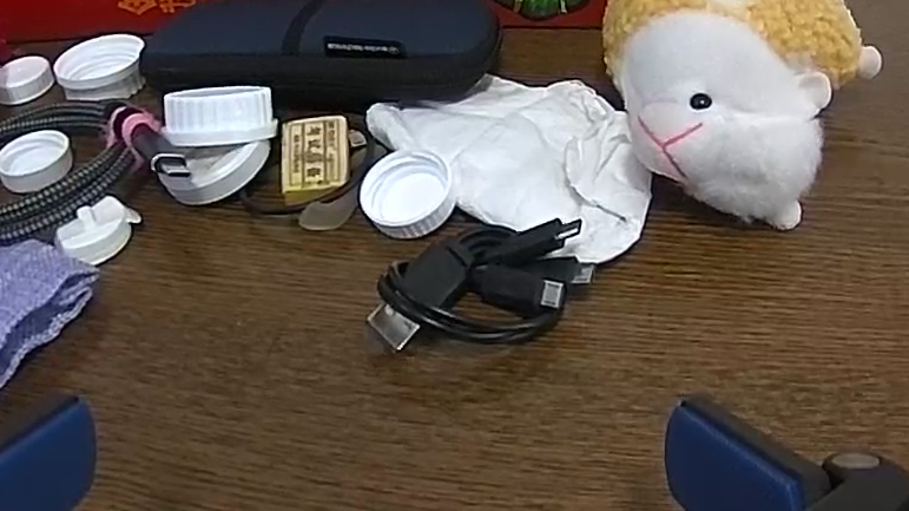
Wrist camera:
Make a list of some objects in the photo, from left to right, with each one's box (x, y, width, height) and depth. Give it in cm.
- white plastic lid: [53, 34, 92, 66], 35.5 cm
- white plastic lid: [55, 195, 86, 71], 27.4 cm
- white plastic lid: [160, 139, 111, 68], 28.7 cm
- white plastic lid: [163, 86, 114, 62], 29.1 cm
- white plastic lid: [360, 151, 96, 89], 27.6 cm
- white cloth glove: [368, 77, 283, 187], 28.5 cm
- black USB cable: [368, 220, 224, 131], 23.7 cm

